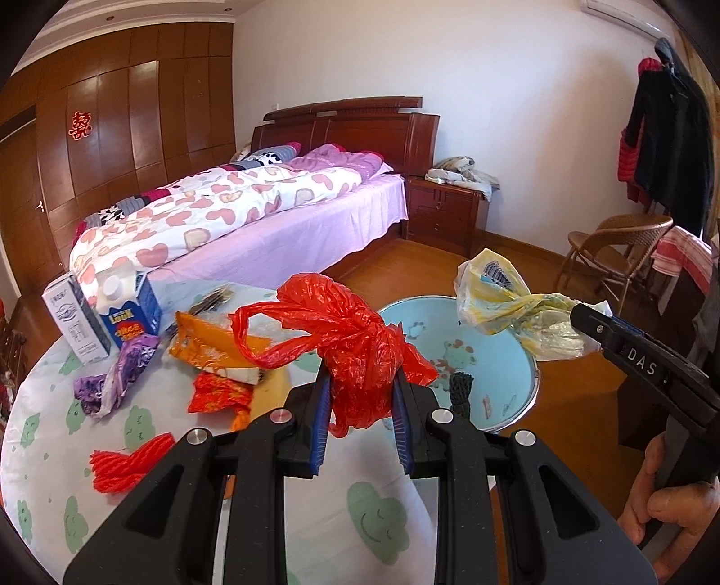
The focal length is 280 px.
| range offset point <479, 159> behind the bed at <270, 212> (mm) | 609 |
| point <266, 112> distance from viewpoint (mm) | 2596 |
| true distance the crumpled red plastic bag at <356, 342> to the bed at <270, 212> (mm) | 1156 |
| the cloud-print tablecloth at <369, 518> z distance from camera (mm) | 146 |
